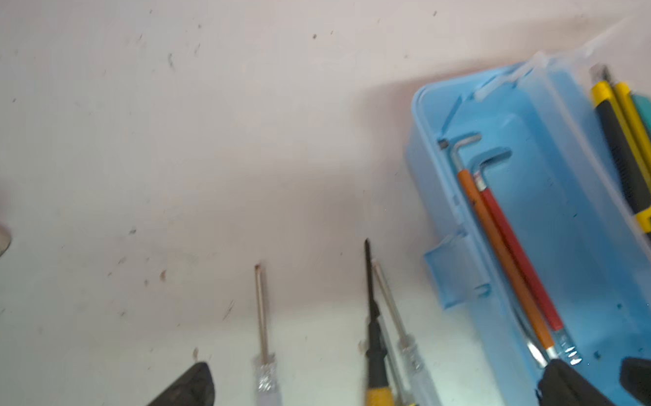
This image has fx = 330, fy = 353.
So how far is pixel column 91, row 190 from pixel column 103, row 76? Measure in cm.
11.3
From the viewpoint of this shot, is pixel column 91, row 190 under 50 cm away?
Yes.
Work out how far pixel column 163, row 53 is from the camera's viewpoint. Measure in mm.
360
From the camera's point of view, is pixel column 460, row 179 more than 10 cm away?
Yes.
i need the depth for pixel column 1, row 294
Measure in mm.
283
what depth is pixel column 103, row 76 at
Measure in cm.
35.0
